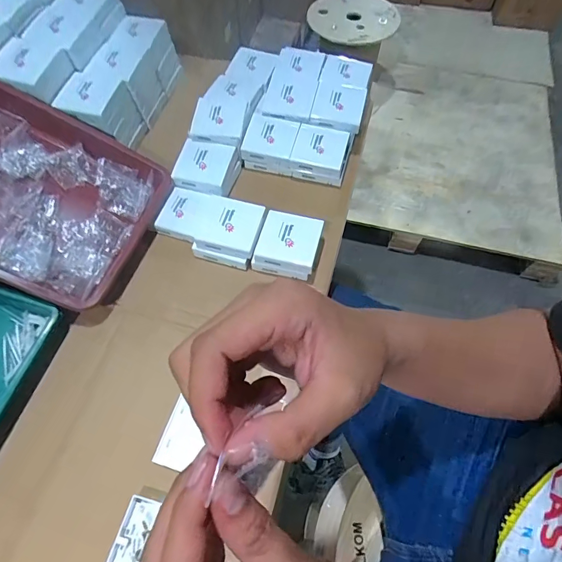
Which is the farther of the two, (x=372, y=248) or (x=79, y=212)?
(x=372, y=248)

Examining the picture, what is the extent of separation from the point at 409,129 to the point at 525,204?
0.529 metres

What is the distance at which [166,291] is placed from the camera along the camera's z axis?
556mm

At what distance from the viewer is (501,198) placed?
1.501 metres

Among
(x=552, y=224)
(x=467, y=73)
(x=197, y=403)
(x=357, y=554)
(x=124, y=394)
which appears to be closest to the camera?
(x=197, y=403)

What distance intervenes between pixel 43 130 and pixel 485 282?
1461 mm

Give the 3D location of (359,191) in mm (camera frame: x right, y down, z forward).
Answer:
(298, -337, 1467)

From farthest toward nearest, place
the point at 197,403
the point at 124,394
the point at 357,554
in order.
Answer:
the point at 124,394 > the point at 357,554 > the point at 197,403

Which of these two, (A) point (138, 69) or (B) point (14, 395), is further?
(A) point (138, 69)

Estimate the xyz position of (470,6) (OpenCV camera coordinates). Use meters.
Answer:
(1.044, -1.515, 2.147)

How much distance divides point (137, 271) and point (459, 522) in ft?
1.589

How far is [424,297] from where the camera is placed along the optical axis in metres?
1.489

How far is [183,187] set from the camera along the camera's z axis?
0.623 metres

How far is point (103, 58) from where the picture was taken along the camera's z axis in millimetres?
647

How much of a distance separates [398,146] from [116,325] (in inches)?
51.39

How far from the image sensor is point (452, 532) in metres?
0.363

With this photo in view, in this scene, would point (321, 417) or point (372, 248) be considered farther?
point (372, 248)

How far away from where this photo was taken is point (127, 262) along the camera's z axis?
1.915ft

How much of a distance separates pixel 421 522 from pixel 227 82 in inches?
27.77

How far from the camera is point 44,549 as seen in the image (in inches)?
18.44

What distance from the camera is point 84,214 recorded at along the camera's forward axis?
23.28 inches

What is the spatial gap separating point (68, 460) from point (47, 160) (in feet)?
1.418

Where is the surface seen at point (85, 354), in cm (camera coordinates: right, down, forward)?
(-27.5, 10.4, 54.8)
